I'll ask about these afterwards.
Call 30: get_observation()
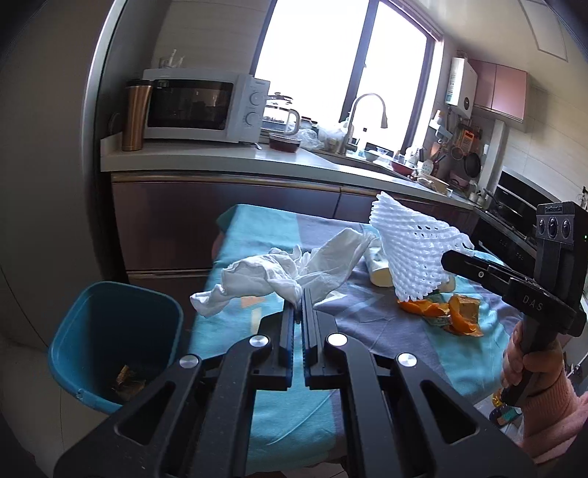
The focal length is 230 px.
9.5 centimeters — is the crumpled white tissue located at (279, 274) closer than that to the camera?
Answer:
No.
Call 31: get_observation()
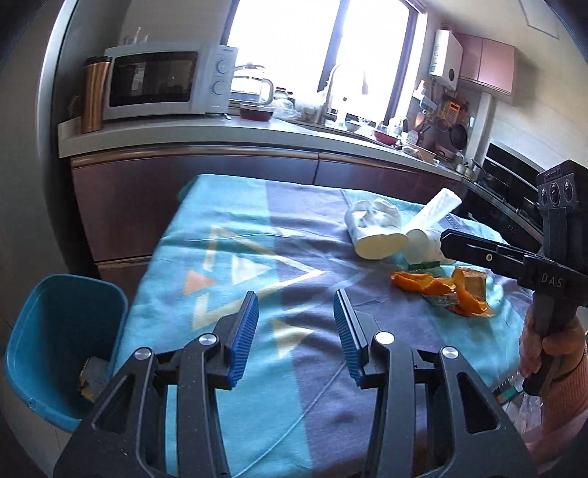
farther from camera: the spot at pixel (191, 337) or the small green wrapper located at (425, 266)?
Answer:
The small green wrapper located at (425, 266).
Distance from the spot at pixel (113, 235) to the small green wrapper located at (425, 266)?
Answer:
~71.4 centimeters.
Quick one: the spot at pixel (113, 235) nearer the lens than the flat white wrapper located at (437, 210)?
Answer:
No.
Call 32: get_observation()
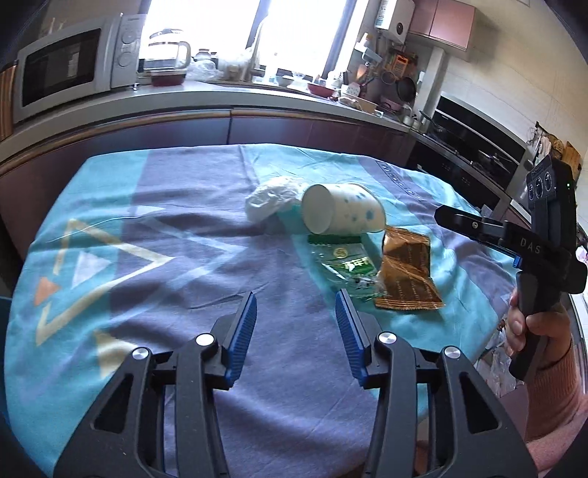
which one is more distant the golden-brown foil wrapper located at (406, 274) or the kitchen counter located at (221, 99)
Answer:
The kitchen counter.
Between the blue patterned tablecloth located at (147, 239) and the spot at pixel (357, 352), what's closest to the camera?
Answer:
The spot at pixel (357, 352).
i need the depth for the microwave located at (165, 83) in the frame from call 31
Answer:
~47.0 centimeters.
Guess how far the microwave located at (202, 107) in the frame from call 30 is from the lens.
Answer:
~59.7 centimeters.
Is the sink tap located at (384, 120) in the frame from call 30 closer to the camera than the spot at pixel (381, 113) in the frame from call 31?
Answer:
Yes.
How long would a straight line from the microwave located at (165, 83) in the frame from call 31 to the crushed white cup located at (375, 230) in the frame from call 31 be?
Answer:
~68.9 centimeters.
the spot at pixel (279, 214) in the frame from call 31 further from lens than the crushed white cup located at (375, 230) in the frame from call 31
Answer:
Yes.
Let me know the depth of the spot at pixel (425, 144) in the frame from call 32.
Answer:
~132.4 centimeters.
